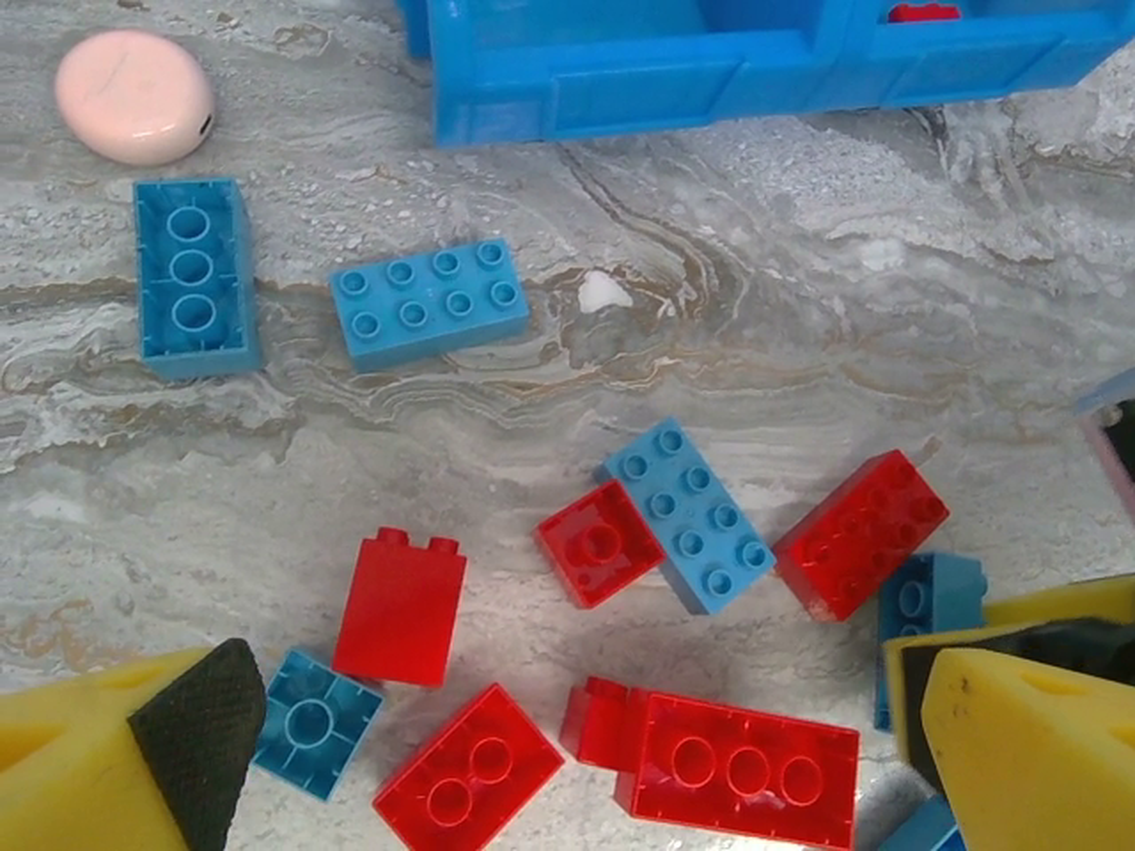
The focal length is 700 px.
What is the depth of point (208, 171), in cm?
25.8
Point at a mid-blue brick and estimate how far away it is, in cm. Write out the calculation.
Position in the image: (715, 550)
Edge pixels: (633, 443), (738, 594)
Span in pixels = sqrt((738 - 633)**2 + (594 - 443)**2) = 184 px
Real span ~ 6.3 cm
Distance from the camera = focal length * real span / span in pixels = 700 * 6.3 / 184 = 24.0 cm
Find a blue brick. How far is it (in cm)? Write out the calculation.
Position in the image: (195, 243)
Edge pixels: (193, 181), (202, 375)
Span in pixels = sqrt((202 - 193)**2 + (375 - 181)**2) = 194 px
Real span ~ 6.6 cm
Distance from the camera = focal length * real span / span in pixels = 700 * 6.6 / 194 = 23.8 cm
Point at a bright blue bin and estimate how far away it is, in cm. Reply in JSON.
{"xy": [525, 70], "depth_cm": 23.1}
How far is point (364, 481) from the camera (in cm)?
24.0
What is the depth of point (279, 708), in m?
0.198
